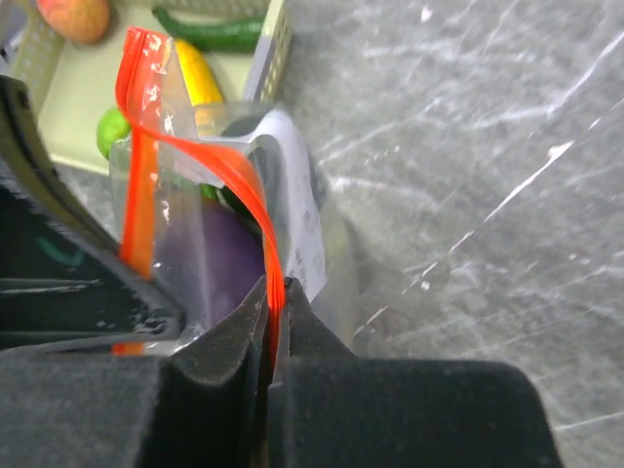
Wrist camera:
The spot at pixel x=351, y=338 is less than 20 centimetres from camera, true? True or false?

false

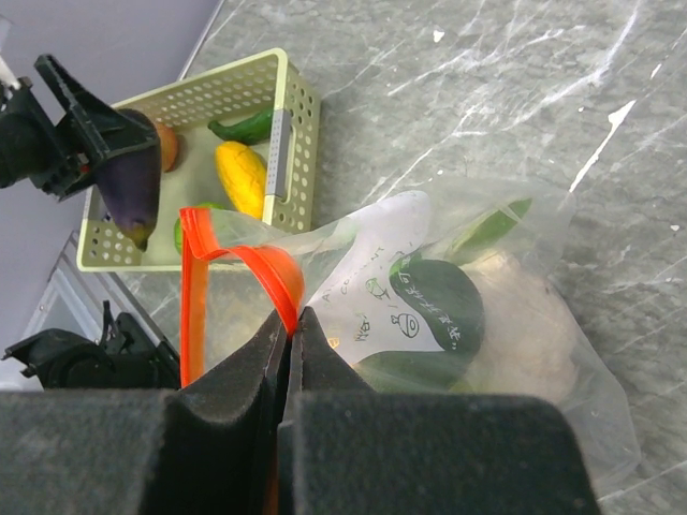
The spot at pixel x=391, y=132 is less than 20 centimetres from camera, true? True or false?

false

